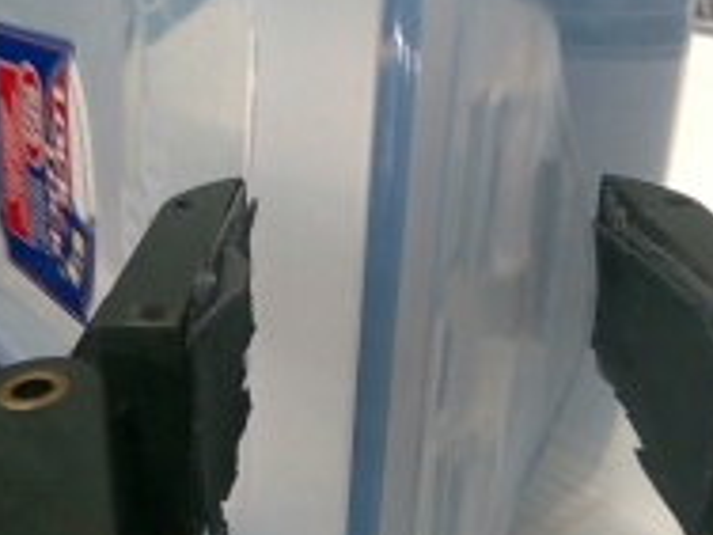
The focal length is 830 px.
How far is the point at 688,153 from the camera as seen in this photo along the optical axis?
45.7 cm

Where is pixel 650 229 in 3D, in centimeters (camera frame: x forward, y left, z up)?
(8.8, -3.1, 0.4)

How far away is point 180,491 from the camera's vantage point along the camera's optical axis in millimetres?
74

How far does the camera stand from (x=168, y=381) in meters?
0.071

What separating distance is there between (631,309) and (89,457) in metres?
0.057

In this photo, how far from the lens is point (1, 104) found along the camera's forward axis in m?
0.214

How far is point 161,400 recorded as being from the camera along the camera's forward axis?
71 millimetres

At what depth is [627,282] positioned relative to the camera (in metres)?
0.090

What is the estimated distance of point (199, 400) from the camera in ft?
0.239

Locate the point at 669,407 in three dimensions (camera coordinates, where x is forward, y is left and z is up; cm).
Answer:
(8.2, -3.0, -1.3)

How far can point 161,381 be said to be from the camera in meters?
0.070

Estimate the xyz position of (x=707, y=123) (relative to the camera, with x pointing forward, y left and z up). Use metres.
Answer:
(0.464, -0.200, 0.082)

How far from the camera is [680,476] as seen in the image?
3.14 inches
